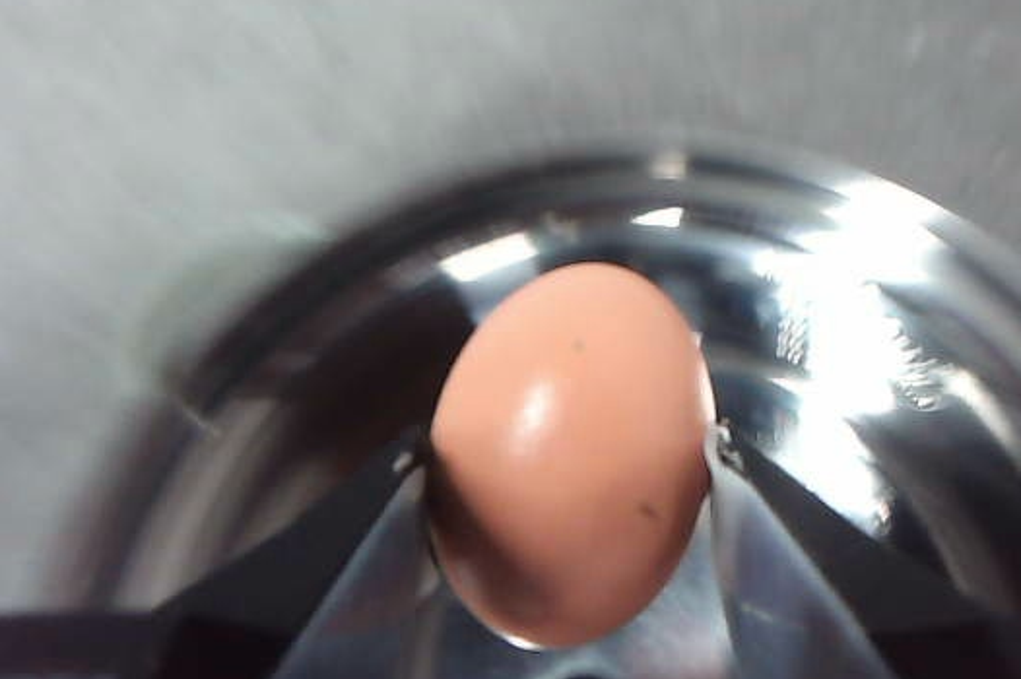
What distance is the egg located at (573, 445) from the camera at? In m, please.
0.113 m

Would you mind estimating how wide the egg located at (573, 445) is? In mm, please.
40 mm

